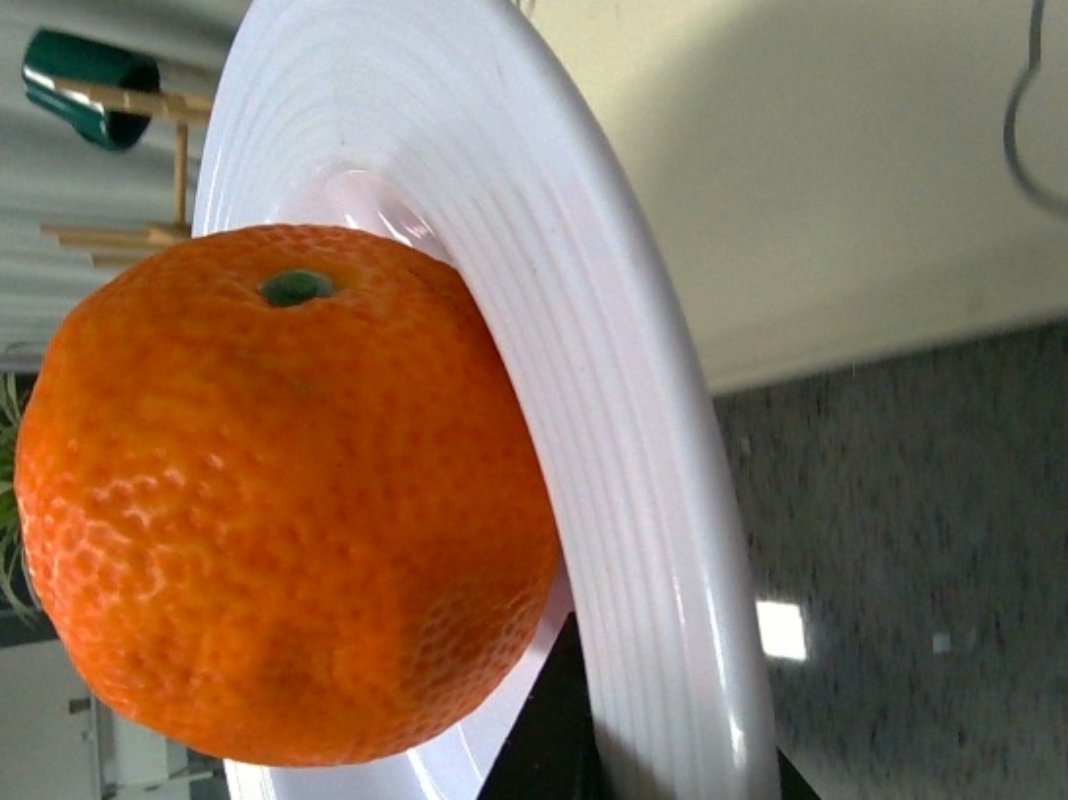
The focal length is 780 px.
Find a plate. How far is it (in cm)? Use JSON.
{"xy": [640, 486], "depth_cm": 6.2}
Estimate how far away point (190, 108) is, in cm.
52.5
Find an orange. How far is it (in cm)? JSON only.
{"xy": [276, 497], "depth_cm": 7.9}
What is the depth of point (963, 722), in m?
0.188
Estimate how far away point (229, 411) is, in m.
0.080
